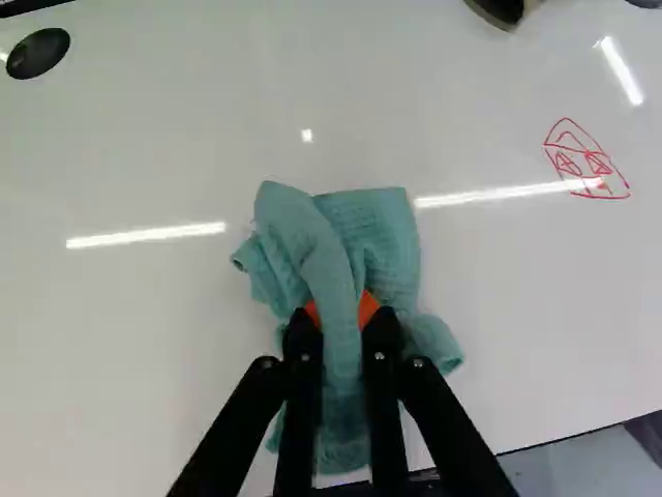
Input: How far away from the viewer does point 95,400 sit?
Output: Approximately 0.189 m
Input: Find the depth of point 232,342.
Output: Approximately 0.201 m
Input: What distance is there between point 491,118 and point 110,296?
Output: Approximately 0.410 m
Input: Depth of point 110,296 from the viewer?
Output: Approximately 0.212 m
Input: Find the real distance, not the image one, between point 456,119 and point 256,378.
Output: Approximately 0.299 m
